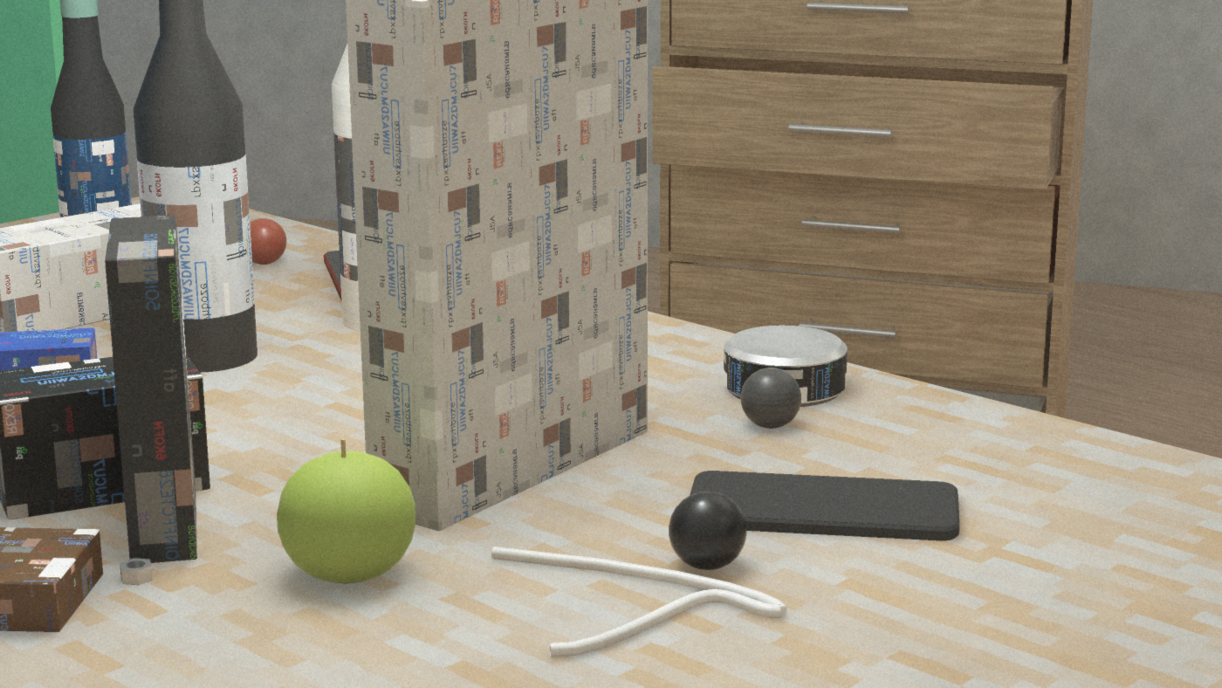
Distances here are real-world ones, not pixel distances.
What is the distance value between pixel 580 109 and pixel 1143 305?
2.940m

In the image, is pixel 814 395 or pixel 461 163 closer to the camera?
pixel 461 163

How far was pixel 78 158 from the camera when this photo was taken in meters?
1.657

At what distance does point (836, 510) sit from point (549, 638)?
22.1 cm

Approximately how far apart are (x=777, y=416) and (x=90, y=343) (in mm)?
476

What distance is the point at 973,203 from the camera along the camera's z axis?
2.841 meters

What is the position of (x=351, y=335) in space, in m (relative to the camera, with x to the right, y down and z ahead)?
(-0.197, -0.006, 1.509)

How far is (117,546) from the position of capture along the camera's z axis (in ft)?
3.676

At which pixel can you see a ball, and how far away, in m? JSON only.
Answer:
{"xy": [771, 397], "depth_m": 1.282}

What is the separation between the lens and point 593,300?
122.3cm

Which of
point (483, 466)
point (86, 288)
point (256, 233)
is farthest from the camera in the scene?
point (256, 233)

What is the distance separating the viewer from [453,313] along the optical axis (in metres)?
1.116

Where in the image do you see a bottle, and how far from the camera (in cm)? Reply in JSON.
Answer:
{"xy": [87, 120], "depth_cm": 164.8}

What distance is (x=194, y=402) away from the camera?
1.185 metres

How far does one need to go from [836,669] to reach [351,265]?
0.655 metres

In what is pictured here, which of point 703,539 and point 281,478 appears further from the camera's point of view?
point 281,478

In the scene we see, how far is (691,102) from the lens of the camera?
9.318 feet

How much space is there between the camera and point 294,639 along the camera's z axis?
1.005m

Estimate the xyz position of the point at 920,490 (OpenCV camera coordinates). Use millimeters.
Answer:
(183, 87, 1176)
